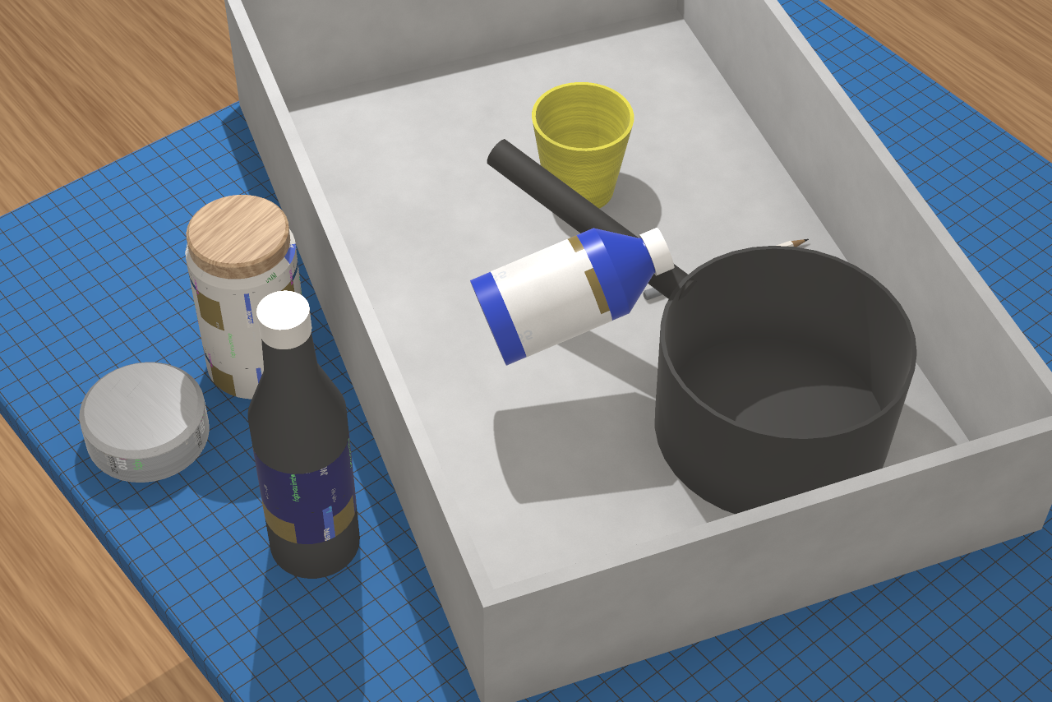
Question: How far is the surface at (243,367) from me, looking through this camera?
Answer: About 4.0 ft.

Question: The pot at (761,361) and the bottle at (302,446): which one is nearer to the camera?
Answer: The bottle.

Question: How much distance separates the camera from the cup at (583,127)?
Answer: About 4.6 ft.

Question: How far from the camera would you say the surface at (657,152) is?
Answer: About 4.7 ft.

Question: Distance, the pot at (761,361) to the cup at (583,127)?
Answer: About 0.8 ft.

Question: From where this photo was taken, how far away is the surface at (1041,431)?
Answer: About 3.6 ft.

